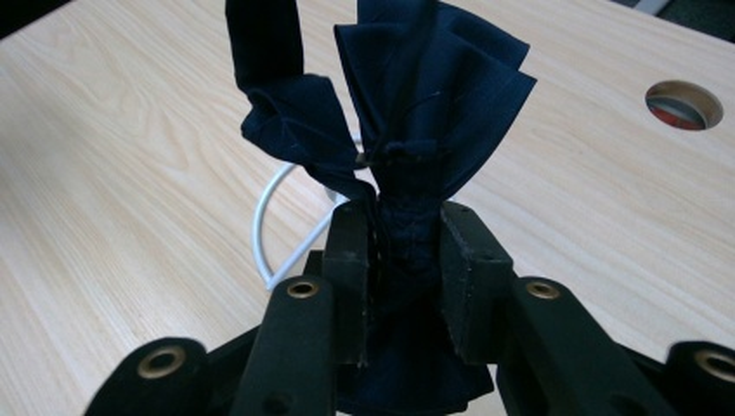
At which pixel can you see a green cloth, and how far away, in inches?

Not visible

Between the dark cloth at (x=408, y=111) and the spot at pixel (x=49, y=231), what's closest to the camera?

The dark cloth at (x=408, y=111)

